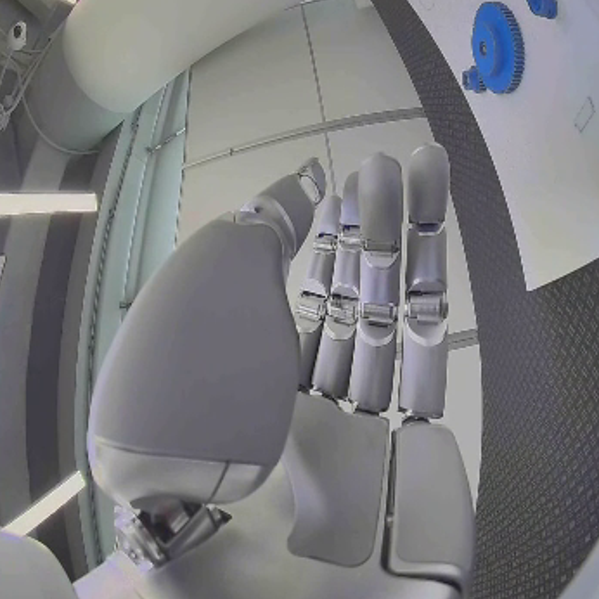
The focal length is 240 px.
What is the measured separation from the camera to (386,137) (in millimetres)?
1095

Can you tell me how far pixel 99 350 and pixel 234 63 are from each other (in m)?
2.00

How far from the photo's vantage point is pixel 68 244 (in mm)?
1290

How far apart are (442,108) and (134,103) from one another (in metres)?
1.94

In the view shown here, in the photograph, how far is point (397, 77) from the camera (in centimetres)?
103.7

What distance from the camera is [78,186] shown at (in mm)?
1358

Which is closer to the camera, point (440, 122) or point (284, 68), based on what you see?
point (440, 122)

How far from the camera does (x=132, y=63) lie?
0.90 m

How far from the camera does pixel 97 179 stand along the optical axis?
1.42m

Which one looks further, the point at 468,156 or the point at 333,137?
the point at 333,137

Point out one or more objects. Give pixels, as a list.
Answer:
- gear (497, 35)

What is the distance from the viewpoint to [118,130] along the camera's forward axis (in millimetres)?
1430

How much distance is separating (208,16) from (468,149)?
1.41 m

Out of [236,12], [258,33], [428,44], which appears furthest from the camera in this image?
[258,33]

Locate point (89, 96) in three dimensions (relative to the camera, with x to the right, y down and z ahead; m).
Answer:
(-1.450, -1.103, 0.940)

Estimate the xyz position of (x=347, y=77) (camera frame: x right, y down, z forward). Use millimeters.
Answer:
(312, -1006, 1100)

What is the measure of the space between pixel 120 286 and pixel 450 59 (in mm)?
2278

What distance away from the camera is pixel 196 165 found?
132.3 centimetres
